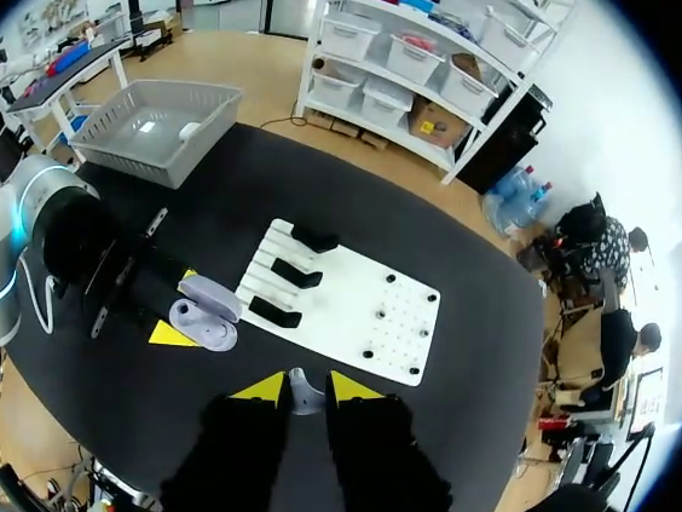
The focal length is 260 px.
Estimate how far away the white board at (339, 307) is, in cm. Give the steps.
Physical span ~ 15.8 cm
Edges: (320, 353), (363, 255)
Apparent span = sqrt((363 - 320)**2 + (353 - 255)**2) = 107 px
Distance = focal length * physical span / apparent span = 260 * 15.8 / 107 = 38.4 cm
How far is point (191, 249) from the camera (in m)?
0.35
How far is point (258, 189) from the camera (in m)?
0.40
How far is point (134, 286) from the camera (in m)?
0.31
